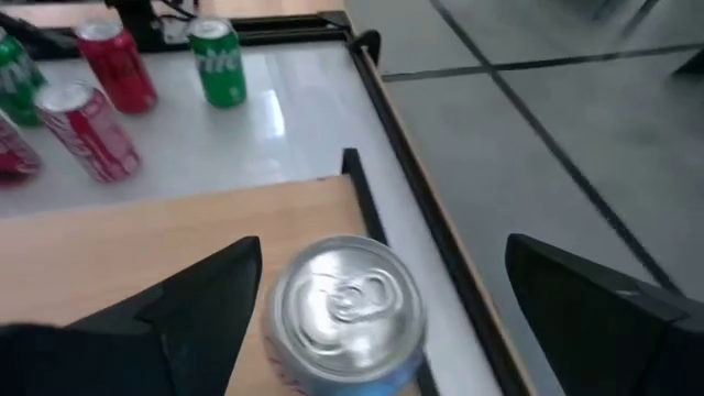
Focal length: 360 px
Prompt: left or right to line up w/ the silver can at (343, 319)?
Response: left

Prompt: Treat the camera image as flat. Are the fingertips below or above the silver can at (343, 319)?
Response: above

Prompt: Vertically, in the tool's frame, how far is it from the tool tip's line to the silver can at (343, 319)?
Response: 28 millimeters down

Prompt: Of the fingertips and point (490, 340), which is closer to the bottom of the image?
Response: point (490, 340)

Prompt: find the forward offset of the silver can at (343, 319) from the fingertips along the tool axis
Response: around 6 millimeters

